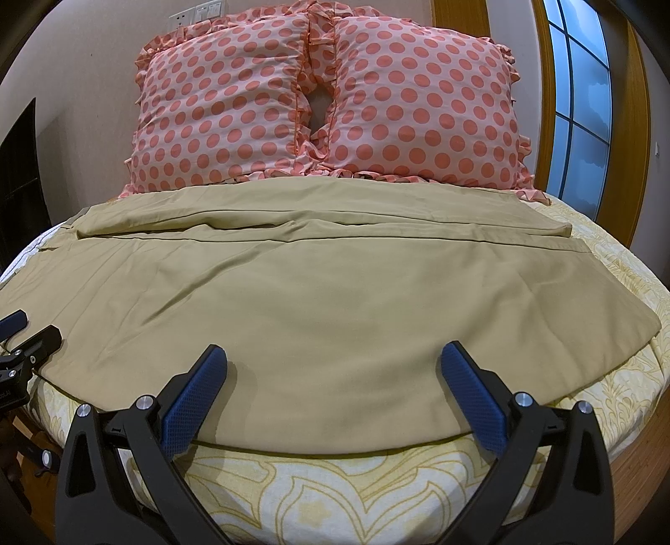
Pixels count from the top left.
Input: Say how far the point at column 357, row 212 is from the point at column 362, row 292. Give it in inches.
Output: 4.4 inches
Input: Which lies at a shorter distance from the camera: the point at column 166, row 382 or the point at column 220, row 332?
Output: The point at column 166, row 382
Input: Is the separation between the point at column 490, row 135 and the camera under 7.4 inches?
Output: No
